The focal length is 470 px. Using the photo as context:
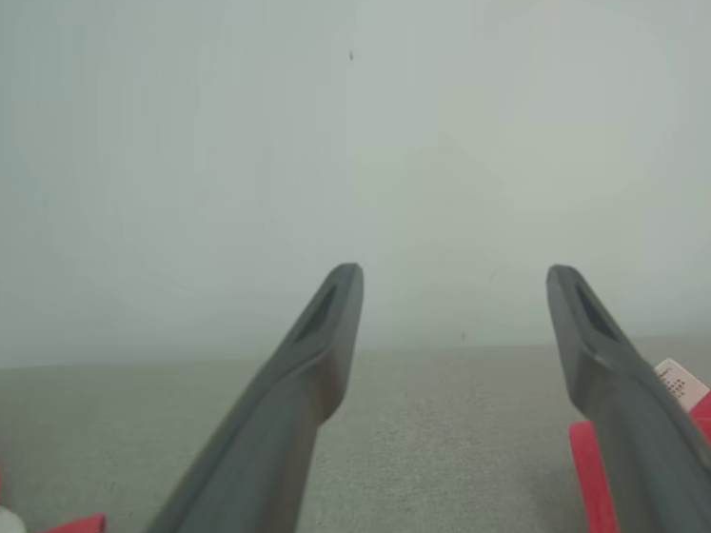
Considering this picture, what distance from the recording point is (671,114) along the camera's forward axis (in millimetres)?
512

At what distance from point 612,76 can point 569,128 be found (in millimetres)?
77

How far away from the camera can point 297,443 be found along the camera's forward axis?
2.88 inches

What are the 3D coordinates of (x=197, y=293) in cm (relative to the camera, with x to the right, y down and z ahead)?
(-18.0, 3.1, 57.7)

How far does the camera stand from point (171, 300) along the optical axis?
0.578m

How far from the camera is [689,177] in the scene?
21.46 inches

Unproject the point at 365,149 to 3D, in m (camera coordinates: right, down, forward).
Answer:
(0.013, -0.131, 0.519)

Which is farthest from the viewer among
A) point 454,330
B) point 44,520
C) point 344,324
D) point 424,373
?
point 454,330

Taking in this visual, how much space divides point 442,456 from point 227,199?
1.197 ft

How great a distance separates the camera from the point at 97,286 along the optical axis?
0.568 meters

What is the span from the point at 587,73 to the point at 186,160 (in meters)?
0.457

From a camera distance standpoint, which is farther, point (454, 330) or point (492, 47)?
point (454, 330)

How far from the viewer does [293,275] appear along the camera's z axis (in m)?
0.573

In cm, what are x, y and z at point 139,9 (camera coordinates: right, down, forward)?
(-20.0, -24.2, 46.3)

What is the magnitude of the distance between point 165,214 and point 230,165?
9.1cm

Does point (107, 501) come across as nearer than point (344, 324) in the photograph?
No

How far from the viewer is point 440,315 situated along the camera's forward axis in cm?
60.5

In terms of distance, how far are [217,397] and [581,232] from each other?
0.471 m

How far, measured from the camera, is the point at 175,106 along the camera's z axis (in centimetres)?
49.6

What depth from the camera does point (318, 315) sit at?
93mm

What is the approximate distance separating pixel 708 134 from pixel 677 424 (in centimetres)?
64.9

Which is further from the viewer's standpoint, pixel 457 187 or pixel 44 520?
pixel 457 187

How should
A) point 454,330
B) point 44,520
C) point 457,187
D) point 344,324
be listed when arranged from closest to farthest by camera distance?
point 344,324
point 44,520
point 457,187
point 454,330
